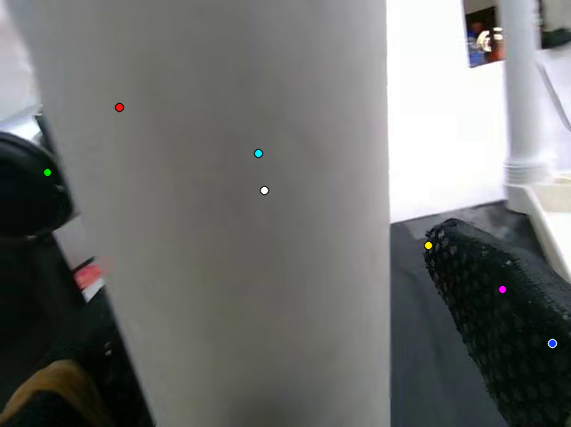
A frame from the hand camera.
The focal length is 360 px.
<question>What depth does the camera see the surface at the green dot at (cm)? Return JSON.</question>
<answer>{"estimate_cm": 19.1}</answer>
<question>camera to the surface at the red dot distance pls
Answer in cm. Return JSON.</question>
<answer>{"estimate_cm": 4.5}</answer>
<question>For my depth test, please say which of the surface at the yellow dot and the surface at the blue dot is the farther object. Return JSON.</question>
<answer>{"estimate": "surface at the yellow dot"}</answer>
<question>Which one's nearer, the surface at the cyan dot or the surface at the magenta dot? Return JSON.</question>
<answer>{"estimate": "surface at the cyan dot"}</answer>
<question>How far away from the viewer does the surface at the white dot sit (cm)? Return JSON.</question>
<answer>{"estimate_cm": 4.8}</answer>
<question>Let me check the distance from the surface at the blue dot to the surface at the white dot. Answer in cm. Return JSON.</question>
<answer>{"estimate_cm": 5.2}</answer>
